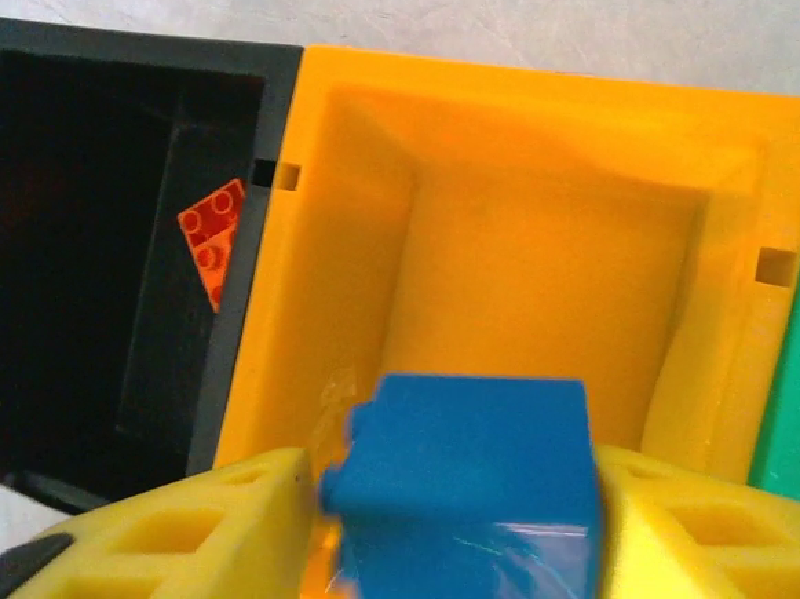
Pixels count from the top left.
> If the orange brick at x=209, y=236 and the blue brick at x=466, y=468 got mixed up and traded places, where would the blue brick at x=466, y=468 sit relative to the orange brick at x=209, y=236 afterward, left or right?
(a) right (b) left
(b) left
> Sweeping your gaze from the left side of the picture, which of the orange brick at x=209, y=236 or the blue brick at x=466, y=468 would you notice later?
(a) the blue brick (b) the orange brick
(a) the blue brick
